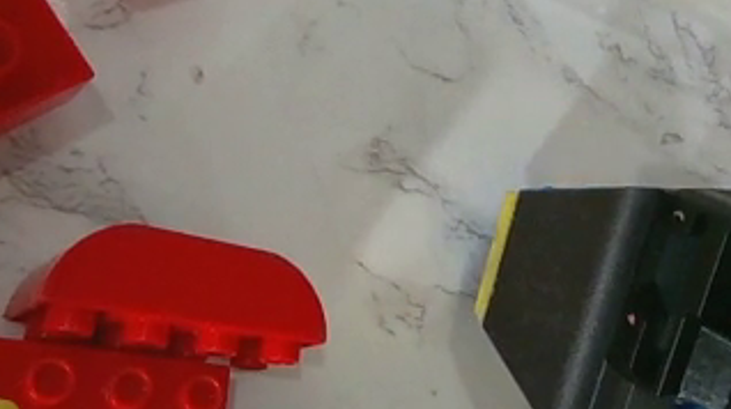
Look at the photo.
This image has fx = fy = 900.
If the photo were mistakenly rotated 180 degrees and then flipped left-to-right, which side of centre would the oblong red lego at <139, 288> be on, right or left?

left

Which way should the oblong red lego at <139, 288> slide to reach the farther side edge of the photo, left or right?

right

